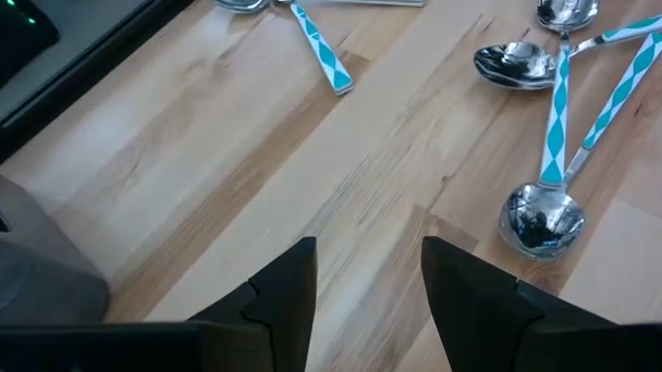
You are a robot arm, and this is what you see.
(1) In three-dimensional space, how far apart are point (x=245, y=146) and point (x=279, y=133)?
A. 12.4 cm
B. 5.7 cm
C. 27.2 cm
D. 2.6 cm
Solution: D
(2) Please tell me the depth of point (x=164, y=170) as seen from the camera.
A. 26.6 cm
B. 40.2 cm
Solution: A
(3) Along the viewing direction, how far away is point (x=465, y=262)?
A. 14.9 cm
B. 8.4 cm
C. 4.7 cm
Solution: B
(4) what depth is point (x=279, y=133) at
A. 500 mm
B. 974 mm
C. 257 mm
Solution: C
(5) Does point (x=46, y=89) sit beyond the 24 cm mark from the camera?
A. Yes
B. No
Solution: A
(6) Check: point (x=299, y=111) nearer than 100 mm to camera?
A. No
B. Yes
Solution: A
